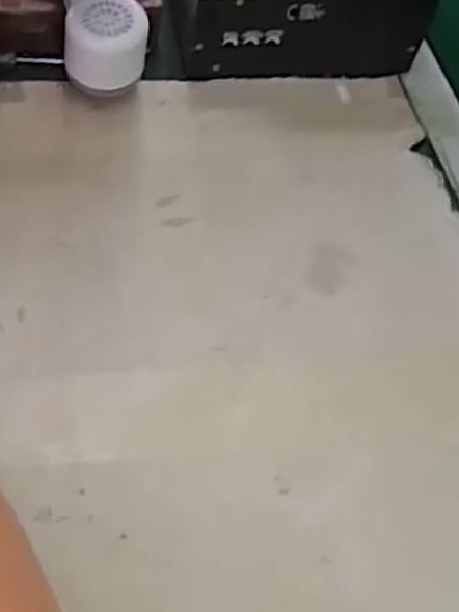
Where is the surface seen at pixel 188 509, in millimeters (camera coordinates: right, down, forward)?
(-22, 104, 403)

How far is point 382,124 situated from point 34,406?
0.335 meters

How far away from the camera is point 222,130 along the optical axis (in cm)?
55.5

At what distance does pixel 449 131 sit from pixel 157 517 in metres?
0.368

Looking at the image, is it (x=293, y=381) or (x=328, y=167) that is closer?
(x=293, y=381)

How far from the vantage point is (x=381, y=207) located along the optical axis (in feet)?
1.743

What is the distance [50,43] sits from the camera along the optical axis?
55.5 cm

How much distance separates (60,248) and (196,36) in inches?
7.61

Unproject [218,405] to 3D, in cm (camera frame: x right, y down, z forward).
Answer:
(-0.7, 5.6, 44.2)

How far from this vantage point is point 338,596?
0.401 metres

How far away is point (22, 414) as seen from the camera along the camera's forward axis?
41.1 cm

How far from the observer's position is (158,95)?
1.837ft

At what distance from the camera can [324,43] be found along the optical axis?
22.18 inches

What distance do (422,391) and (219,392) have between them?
0.119m

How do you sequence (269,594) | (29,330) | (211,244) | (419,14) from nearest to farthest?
(269,594) → (29,330) → (211,244) → (419,14)

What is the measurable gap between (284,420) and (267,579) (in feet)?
0.278

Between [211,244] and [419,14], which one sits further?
[419,14]

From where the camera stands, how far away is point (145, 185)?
0.510 meters

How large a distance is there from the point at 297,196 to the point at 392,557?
0.238m

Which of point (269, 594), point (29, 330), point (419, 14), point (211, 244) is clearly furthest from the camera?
point (419, 14)

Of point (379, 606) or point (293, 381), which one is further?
point (293, 381)

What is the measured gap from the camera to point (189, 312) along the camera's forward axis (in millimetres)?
471

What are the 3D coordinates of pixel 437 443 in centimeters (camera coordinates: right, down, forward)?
(11.4, 7.4, 44.7)
